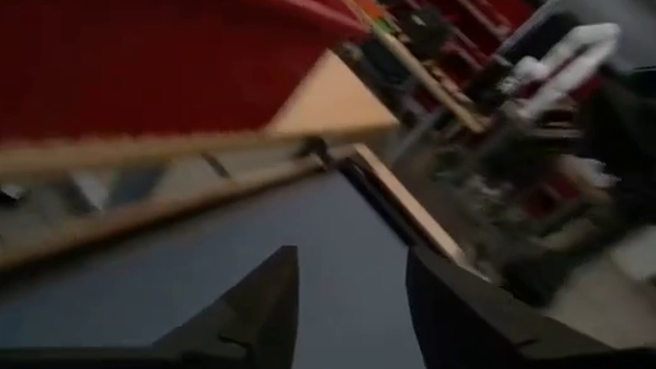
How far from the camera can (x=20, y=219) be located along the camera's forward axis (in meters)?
0.336

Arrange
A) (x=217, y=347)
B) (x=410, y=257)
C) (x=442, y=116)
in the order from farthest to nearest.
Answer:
(x=442, y=116), (x=410, y=257), (x=217, y=347)

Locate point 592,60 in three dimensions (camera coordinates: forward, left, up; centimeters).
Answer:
(213.5, -139.0, 64.8)

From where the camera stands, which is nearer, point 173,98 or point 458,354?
point 458,354

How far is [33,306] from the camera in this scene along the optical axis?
29.2cm

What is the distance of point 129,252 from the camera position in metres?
0.371

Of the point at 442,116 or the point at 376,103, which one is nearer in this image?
the point at 376,103

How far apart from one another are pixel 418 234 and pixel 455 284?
695 mm

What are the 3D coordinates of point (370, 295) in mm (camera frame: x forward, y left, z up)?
(560, -59, -154)

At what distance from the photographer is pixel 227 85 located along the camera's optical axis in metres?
0.458

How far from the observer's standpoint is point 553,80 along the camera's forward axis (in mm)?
2256

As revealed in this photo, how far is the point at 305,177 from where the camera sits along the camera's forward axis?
0.667m

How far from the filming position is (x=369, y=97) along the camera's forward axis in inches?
42.62

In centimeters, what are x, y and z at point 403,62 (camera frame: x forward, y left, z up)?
(281.3, -51.9, 83.9)

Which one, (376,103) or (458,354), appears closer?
(458,354)

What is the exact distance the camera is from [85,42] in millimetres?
309

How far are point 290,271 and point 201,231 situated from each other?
1.255ft

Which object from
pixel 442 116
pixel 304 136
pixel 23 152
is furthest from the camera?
pixel 442 116

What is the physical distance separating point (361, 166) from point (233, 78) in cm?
39.2

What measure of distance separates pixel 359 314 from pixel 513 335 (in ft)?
1.577

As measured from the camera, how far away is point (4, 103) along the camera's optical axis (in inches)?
12.13

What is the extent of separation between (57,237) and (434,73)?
296.4 centimetres

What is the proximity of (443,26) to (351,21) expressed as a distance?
2.903 metres
